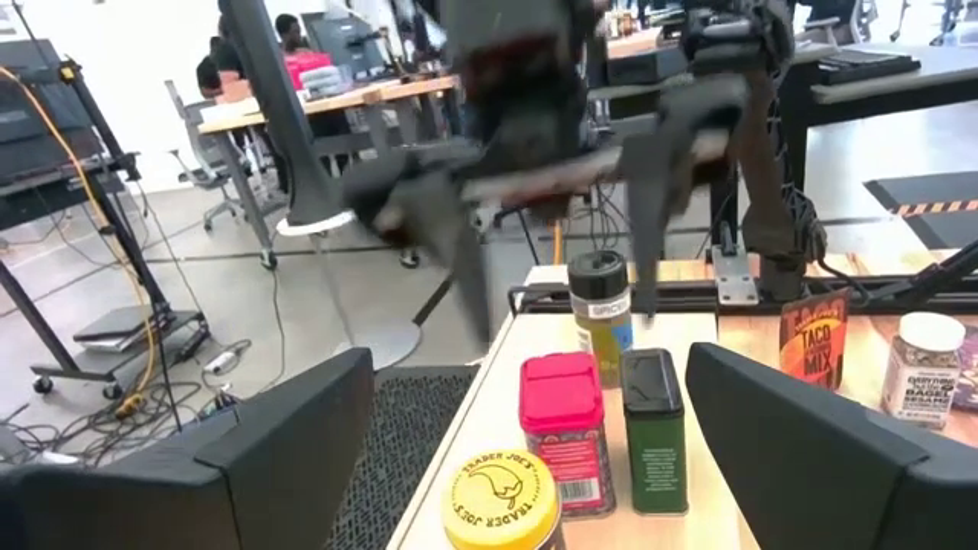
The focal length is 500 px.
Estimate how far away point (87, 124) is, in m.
2.176
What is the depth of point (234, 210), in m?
4.705
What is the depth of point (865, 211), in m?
2.461
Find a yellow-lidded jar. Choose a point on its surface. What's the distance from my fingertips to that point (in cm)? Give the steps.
Where the fingertips would meet: pixel (538, 366), depth ≈ 11.0 cm
Yellow-lidded jar: pixel (500, 504), depth ≈ 19.5 cm
Ahead = object depth - fingertip depth = 19.5 - 11.0 = 8.5 cm
Right of the fingertips ≈ -0.7 cm
Down from the fingertips ≈ 7.0 cm
Total distance = √(ahead² + right² + down²) = √(8.5² + (-0.7)² + 7.0²) = 11.0 cm
